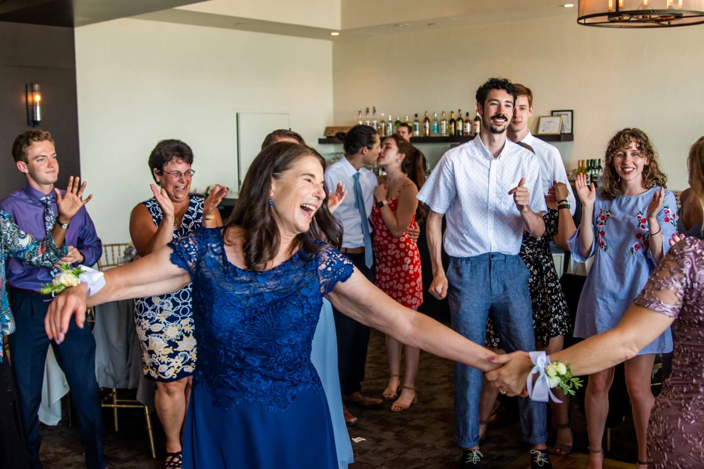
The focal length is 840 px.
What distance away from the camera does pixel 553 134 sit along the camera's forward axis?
377 inches

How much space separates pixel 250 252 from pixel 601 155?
7783 millimetres

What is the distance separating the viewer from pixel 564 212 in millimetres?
4090

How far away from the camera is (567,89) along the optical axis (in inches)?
377

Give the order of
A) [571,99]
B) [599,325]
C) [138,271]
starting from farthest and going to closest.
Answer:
1. [571,99]
2. [599,325]
3. [138,271]

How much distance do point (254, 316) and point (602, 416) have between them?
233cm

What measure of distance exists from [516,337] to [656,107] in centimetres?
565

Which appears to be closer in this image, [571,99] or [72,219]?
[72,219]

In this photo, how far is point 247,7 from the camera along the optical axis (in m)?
9.72

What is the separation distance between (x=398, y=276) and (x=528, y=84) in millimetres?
5098

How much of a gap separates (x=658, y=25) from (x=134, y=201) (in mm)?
6320

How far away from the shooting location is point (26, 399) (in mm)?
4154

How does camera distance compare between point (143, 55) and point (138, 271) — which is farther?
point (143, 55)

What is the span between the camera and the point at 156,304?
4.25 metres

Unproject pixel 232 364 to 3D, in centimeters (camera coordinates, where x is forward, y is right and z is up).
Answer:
(234, -32, -36)

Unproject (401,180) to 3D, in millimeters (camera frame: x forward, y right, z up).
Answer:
(5450, 320, 347)

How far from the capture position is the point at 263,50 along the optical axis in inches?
444

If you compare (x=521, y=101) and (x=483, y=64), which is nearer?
(x=521, y=101)

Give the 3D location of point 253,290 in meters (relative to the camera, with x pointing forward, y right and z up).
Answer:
(2.35, -0.27, -0.16)

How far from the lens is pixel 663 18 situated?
5.52 meters

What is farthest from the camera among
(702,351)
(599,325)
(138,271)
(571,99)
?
(571,99)

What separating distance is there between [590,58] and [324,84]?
4.10 m

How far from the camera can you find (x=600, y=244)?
3887mm
